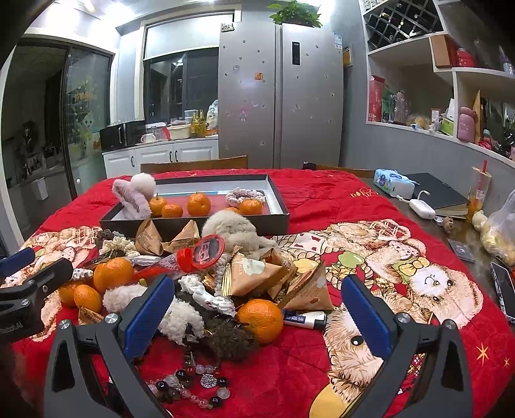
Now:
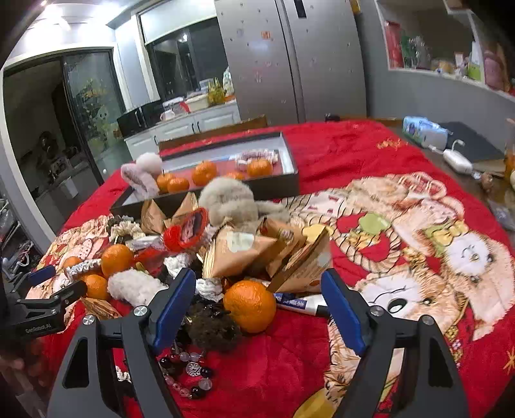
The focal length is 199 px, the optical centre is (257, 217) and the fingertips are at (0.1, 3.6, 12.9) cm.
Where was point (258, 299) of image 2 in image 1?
[272, 312]
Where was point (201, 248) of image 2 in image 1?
[209, 271]
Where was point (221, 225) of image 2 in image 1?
[234, 251]
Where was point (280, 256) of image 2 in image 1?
[281, 281]
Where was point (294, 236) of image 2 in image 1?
[291, 266]
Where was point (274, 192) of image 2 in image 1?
[264, 229]
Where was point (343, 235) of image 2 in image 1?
[327, 268]
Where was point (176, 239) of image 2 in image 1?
[190, 260]
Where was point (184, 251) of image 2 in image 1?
[195, 272]
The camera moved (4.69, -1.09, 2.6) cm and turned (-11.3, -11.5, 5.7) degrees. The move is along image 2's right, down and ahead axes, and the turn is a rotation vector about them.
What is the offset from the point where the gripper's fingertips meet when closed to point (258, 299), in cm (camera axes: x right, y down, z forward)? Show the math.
Same point in image 1: (272, 312)
Lens distortion: small
Without the rotation = (272, 312) rotated by (11.3, 11.5, -5.7) degrees = (318, 266)
Shift in x = 318 − 258 = 60 px
Pixels from centre = 318 − 257 = 61 px
Depth = (focal length × move right − pixels from centre × move ahead) / shift = (199 × 4.69 − 61 × 2.6) / 60 = (933.31 − 158.6) / 60 = 774.71 / 60 = 12.9 cm
Right of the camera ≈ 0.1 cm
Down from the camera ≈ 5.6 cm
Offset = (right, down, depth) − fingertips = (0.1, 5.6, 12.9) − (0.1, 3.6, 12.9) = (0.0, 2.0, 0.0) cm
Would the fingertips close on that exact spot? no
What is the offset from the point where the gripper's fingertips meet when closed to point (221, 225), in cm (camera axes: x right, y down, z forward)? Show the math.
Same point in image 1: (234, 251)
Lens distortion: small
Without the rotation = (234, 251) rotated by (11.3, 11.5, -5.7) degrees = (276, 211)
Shift in x = 276 − 221 = 55 px
Pixels from centre = 276 − 257 = 19 px
Depth = (focal length × move right − pixels from centre × move ahead) / shift = (199 × 4.69 − 19 × 2.6) / 55 = (933.31 − 49.4) / 55 = 883.91 / 55 = 16.1 cm
Right of the camera = (x − centre x) × depth / focal length = (221 − 257) × 16.1 / 199 = -2.9 cm
Down from the camera = (y − centre y) × depth / focal length = (225 − 217) × 16.1 / 199 = 0.6 cm
Offset = (right, down, depth) − fingertips = (-2.9, 0.6, 16.1) − (0.1, 3.6, 12.9) = (-3.0, -3.0, 3.2) cm
Would the fingertips close on that exact spot? no
